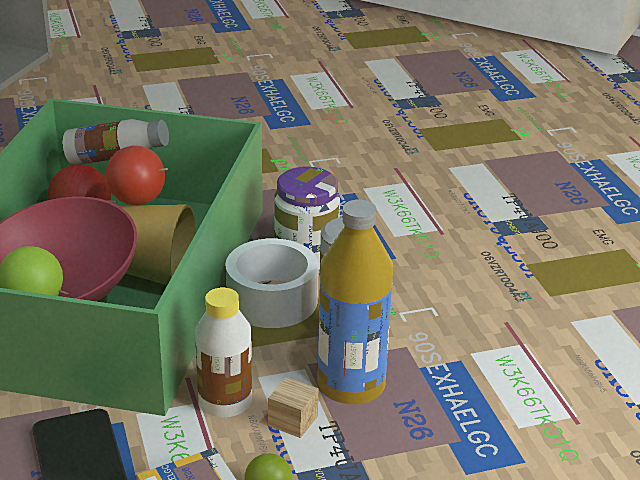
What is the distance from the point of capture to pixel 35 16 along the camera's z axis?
5.674ft

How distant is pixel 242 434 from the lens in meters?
1.072

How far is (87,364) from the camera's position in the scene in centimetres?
107.5

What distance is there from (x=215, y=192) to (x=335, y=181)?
0.194 meters

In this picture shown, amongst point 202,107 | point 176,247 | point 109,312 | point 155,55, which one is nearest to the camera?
point 109,312

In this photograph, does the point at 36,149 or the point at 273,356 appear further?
the point at 36,149

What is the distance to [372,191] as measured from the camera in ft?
4.748

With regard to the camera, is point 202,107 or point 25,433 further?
point 202,107

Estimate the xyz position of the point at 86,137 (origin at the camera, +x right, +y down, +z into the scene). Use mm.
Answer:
(-266, -117, 1316)

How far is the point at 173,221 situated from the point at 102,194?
0.495ft

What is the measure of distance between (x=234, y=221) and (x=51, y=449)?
1.124 feet

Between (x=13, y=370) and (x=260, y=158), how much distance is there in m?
0.404

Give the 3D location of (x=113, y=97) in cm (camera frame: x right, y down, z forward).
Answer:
(-29.5, -20.4, 165.3)

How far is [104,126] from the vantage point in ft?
4.318

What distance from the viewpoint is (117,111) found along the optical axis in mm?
1363

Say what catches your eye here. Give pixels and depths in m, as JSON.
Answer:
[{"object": "bottle", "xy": [354, 309], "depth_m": 1.049}]

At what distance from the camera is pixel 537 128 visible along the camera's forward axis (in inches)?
62.98

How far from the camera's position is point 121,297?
124.3 cm
